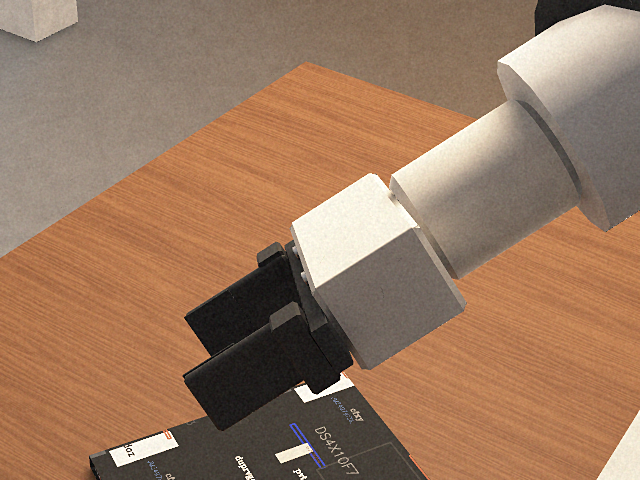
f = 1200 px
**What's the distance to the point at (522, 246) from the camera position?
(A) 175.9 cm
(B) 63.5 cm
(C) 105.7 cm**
(C)

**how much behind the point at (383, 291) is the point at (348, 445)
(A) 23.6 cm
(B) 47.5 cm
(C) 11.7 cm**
(B)

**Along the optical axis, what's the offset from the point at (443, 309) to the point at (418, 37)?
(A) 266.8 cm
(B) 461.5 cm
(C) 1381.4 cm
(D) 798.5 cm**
(A)

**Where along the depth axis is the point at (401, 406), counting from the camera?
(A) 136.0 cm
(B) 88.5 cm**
(B)

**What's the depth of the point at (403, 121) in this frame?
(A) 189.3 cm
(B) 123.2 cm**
(B)

